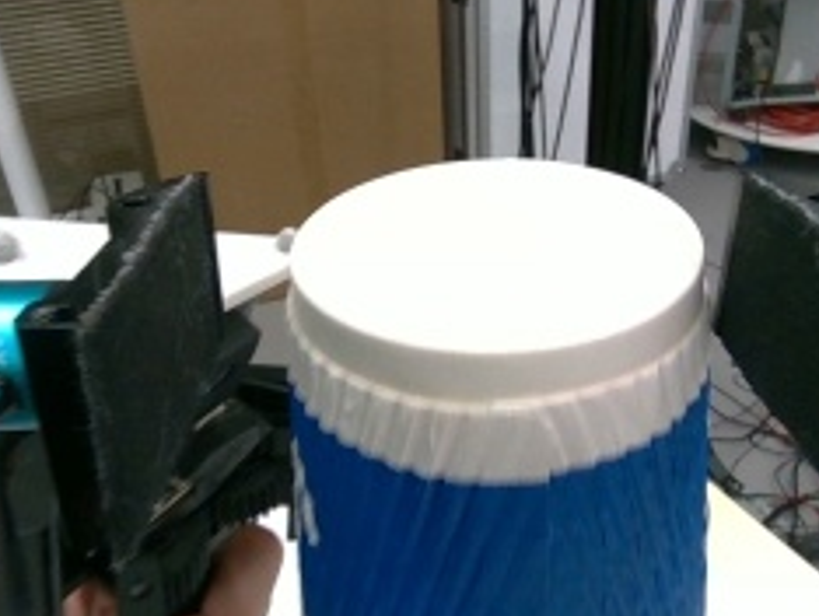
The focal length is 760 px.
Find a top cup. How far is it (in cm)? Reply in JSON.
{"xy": [491, 425], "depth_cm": 7.3}
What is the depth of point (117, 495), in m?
0.08
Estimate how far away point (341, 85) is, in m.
1.78
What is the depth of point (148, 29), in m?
1.63
